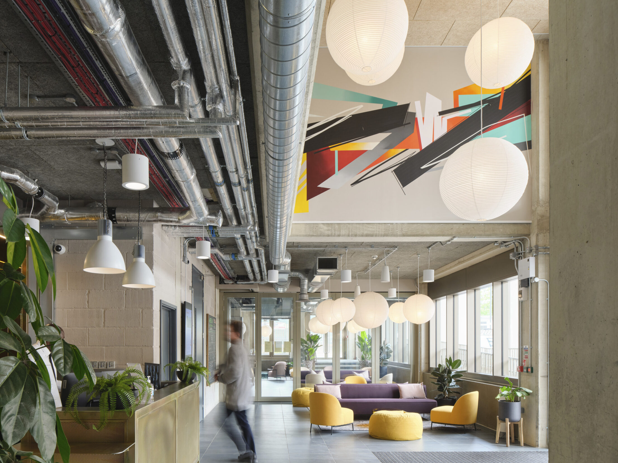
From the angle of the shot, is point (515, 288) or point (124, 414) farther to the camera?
point (515, 288)

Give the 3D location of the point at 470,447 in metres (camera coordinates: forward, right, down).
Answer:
(8.38, 2.44, 3.28)

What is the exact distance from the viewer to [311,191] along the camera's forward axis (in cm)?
816

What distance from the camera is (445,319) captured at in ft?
45.2

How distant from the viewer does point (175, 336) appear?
9.10 m

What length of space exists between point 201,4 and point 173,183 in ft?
12.8

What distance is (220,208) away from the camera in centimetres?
755

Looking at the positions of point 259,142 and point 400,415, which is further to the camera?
point 400,415

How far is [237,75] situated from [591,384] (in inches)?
127

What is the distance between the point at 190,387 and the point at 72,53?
12.9ft

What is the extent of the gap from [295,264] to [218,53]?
1105 centimetres

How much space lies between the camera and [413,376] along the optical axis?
1483 cm

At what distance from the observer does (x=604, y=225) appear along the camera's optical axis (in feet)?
4.26

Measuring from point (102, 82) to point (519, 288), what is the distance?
695cm

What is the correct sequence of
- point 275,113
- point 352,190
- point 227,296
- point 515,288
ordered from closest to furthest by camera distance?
point 275,113 → point 352,190 → point 515,288 → point 227,296

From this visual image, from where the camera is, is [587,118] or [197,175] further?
[197,175]

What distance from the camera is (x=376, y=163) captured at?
8.16 m

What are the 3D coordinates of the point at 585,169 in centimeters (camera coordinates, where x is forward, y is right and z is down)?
(138, 69, -15)

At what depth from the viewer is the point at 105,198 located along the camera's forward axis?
5.94m

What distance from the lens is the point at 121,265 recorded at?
494 cm

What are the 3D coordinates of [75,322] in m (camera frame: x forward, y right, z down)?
(7.38, -3.07, 1.19)

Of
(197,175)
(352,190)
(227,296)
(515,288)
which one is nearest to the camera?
(197,175)

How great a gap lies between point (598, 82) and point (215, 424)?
10325mm
